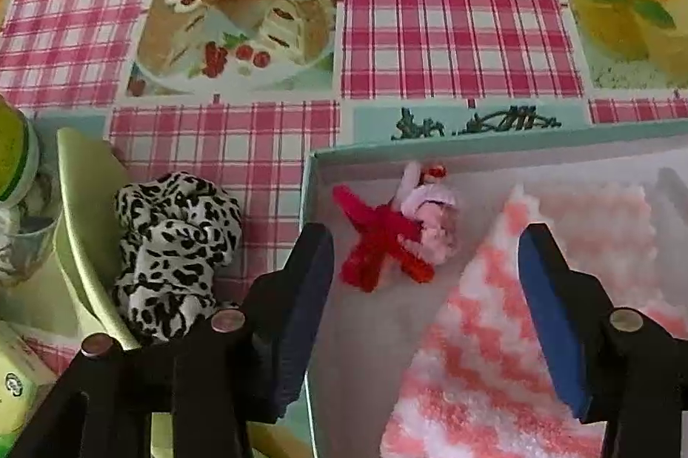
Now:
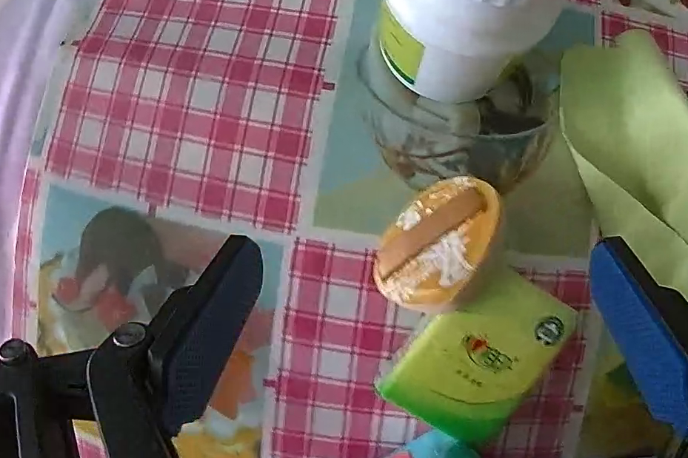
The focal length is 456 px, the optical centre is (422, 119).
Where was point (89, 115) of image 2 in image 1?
out of view
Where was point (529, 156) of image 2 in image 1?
[43, 250]
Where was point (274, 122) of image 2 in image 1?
out of view
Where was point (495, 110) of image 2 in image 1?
[27, 213]
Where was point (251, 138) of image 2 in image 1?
out of view
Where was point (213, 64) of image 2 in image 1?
out of view
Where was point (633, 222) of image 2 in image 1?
[82, 308]
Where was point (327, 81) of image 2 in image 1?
out of view
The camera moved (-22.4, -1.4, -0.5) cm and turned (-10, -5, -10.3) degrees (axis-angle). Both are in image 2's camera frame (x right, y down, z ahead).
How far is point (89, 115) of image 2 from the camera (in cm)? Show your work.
Same point in image 1: out of view, so can't triangulate
Estimated depth ≈ 16.4 cm
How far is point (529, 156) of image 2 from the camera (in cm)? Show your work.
Same point in image 1: (43, 250)
Lens distortion: too large to triangulate
Estimated depth ≈ 18.7 cm
